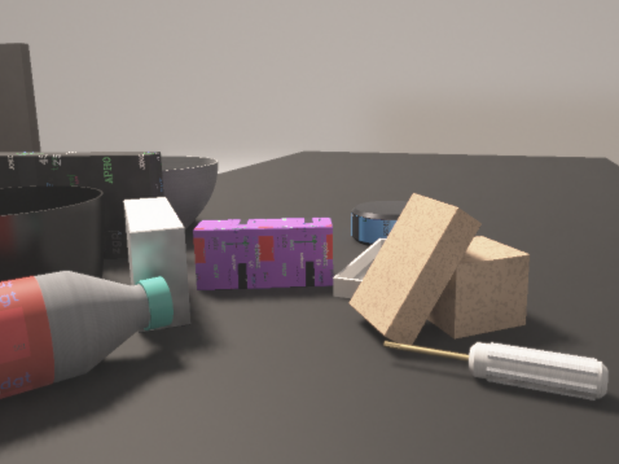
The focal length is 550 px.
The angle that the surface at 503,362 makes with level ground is 66°.
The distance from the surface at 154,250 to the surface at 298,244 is 4.7 inches.
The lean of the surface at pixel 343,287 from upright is 0°.
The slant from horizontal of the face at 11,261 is 85°.
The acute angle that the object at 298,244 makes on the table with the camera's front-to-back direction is 90°.
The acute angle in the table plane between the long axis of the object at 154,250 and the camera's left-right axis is 70°.
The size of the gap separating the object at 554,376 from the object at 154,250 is 5.4 inches.
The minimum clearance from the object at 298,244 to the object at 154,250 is 0.5 inches.
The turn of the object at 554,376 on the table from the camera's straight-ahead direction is 64°.
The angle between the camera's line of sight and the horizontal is 14°.
